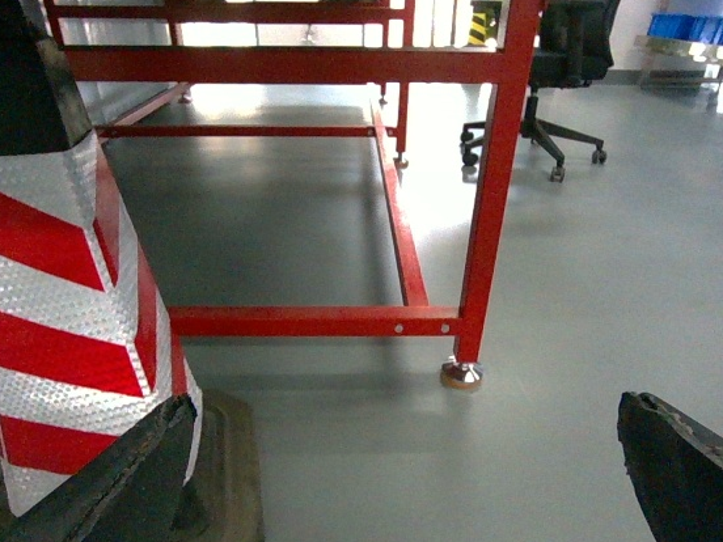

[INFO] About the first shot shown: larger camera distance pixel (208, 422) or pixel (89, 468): pixel (208, 422)
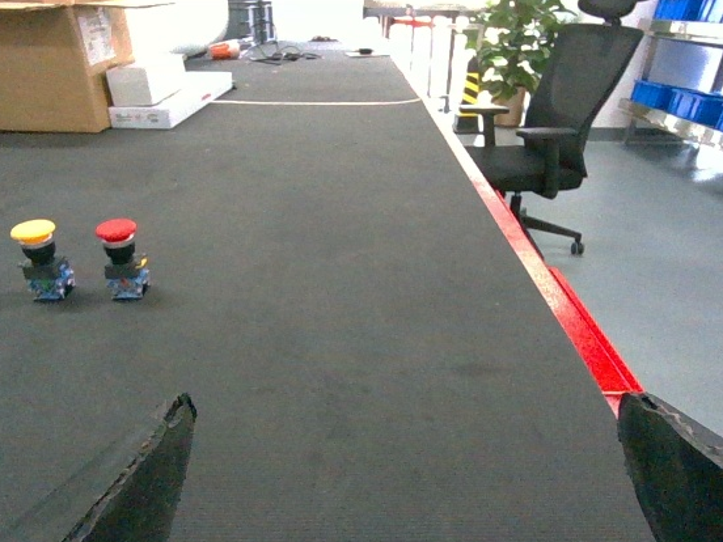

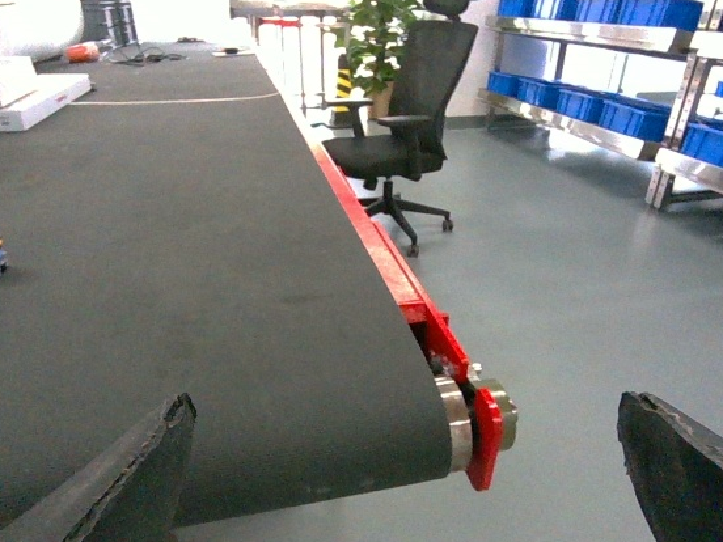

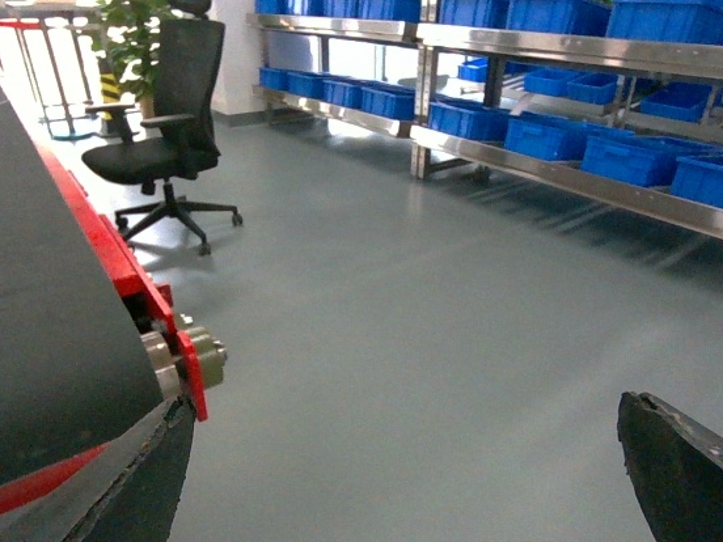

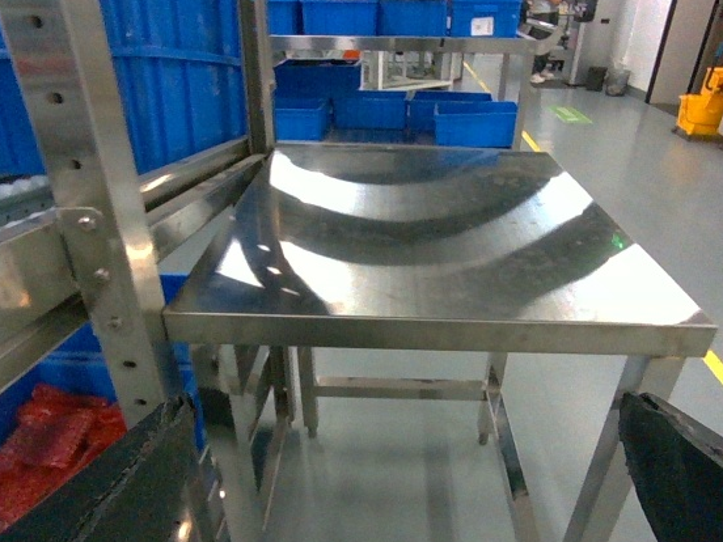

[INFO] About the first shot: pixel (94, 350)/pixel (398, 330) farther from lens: pixel (398, 330)
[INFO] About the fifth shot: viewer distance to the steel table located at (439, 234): 705 mm
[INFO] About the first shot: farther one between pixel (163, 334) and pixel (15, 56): pixel (163, 334)
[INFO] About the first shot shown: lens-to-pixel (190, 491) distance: 658 mm
